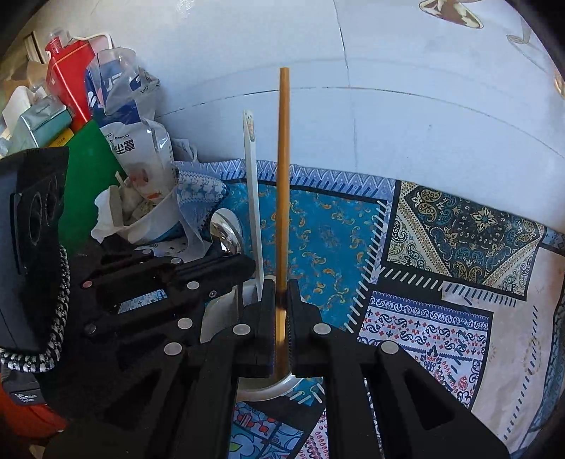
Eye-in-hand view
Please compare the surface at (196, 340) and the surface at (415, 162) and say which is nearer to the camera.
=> surface at (196, 340)
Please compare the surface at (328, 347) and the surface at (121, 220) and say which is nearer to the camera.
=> surface at (328, 347)
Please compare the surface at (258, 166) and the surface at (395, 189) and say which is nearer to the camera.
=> surface at (395, 189)
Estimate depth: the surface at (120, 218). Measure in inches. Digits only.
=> 11
